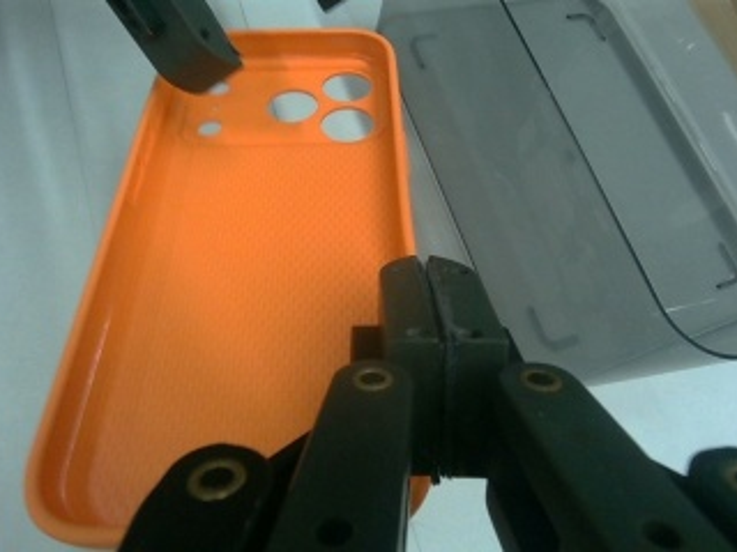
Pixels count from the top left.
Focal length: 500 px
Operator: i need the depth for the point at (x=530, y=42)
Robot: 29.9 cm
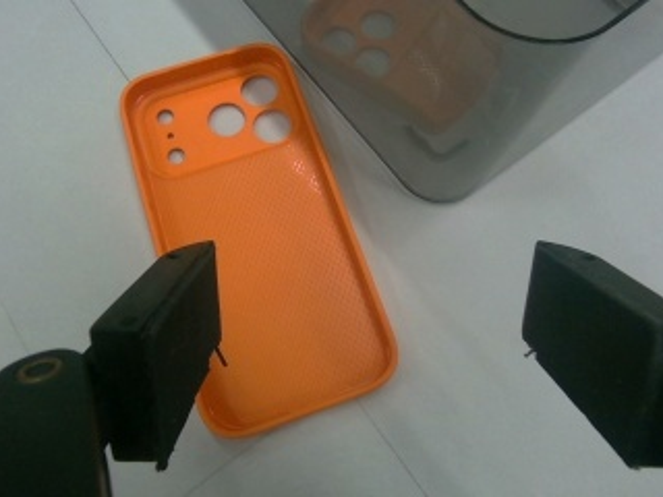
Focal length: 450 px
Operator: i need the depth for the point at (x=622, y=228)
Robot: 19.1 cm
